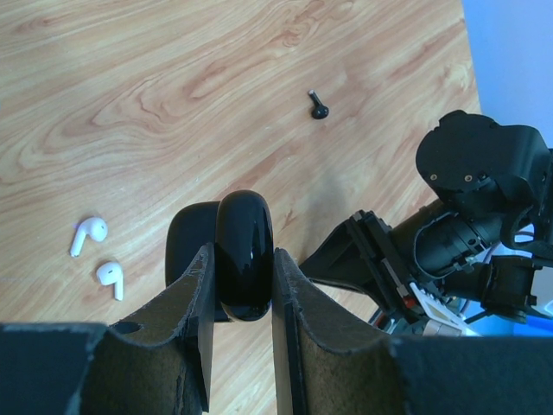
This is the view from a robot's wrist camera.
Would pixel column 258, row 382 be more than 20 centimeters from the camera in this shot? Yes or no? yes
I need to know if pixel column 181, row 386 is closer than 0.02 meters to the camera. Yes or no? no
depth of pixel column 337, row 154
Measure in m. 0.443 meters
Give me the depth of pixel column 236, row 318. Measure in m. 0.135 meters
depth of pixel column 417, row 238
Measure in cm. 31.5 centimeters
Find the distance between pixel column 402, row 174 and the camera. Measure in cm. 54.2 centimeters
